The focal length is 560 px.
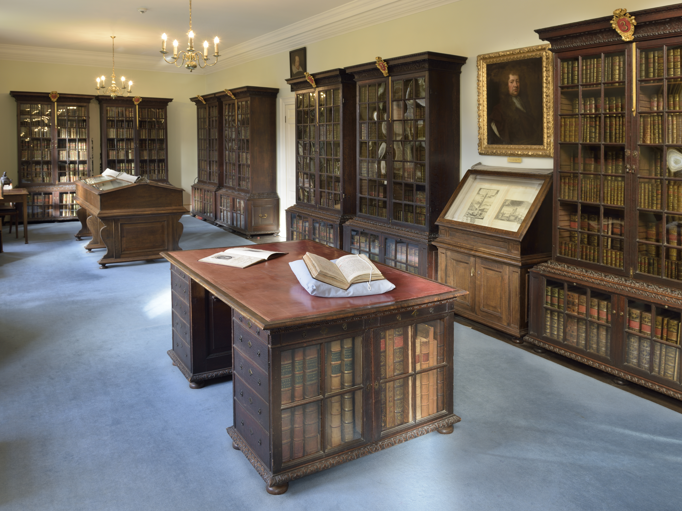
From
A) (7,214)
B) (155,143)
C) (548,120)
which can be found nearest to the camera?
(548,120)

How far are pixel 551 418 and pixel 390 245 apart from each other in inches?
131

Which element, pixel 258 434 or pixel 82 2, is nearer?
pixel 258 434

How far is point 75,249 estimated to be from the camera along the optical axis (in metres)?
9.30

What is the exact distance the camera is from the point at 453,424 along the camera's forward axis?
3434mm

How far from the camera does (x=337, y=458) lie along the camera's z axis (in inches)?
114

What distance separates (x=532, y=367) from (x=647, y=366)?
84 centimetres

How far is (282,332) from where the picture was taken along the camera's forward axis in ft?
8.81

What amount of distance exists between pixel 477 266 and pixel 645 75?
2154 mm

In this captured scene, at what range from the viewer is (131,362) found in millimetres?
4533

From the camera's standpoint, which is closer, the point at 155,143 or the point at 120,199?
the point at 120,199

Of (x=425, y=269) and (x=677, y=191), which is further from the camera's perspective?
(x=425, y=269)

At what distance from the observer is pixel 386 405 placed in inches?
122

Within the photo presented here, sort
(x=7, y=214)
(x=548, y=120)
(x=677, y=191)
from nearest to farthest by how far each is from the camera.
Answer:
1. (x=677, y=191)
2. (x=548, y=120)
3. (x=7, y=214)

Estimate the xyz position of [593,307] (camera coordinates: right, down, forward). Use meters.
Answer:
(1.93, 0.40, 4.27)

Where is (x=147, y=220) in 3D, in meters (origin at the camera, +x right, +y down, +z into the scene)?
(-2.86, -0.52, 8.26)

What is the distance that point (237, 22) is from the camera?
9267 mm

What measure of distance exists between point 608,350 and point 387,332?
2117 mm

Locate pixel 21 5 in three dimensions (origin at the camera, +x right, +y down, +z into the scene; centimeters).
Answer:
(-469, -369, 824)

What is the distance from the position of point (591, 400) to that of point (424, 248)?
2.59 m

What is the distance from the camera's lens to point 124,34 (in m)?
10.4

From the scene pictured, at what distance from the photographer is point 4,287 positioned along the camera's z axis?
22.5ft

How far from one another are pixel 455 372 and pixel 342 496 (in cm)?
186
